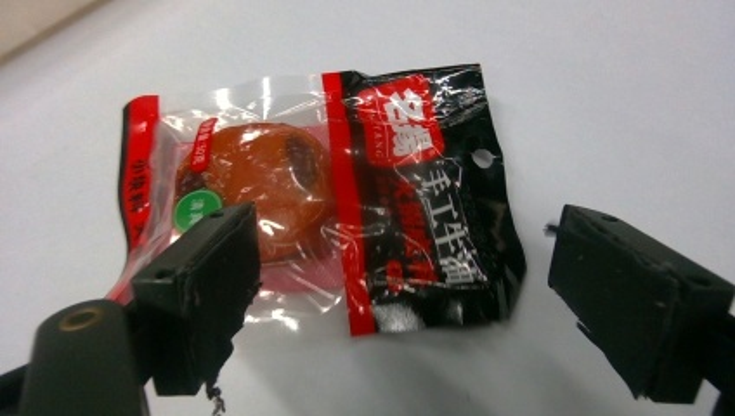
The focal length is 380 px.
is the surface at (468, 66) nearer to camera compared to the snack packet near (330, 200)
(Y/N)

N

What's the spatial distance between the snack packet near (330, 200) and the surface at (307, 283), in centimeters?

Approximately 3.1 centimeters.

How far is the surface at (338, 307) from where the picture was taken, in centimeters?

13.2 centimeters or so.

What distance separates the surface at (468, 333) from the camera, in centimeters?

Depth: 12.8 centimeters.

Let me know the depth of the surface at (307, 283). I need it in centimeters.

Maybe 13.3 centimeters.

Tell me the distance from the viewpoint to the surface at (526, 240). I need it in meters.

I'd estimate 0.142 meters.

